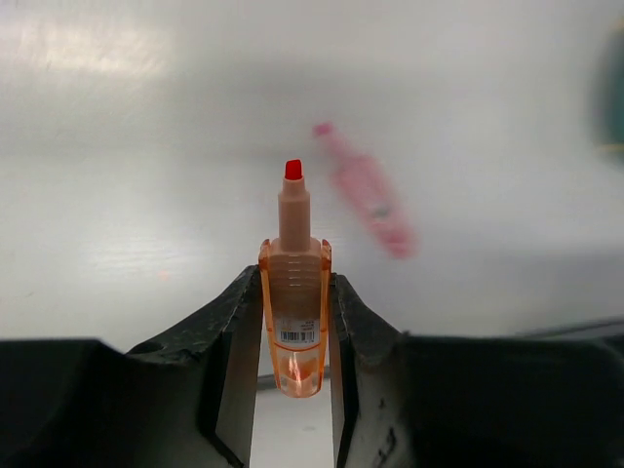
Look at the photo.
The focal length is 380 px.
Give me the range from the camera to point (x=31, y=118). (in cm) Roughly 20.1 cm
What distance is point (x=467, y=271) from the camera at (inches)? Roughly 13.5 in
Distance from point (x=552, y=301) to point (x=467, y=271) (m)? Roughly 0.130 m
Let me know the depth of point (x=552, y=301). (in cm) Roughly 39.6 cm
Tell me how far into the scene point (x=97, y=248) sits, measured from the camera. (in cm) Roughly 23.3 cm
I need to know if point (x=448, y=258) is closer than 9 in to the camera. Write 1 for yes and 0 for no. 0
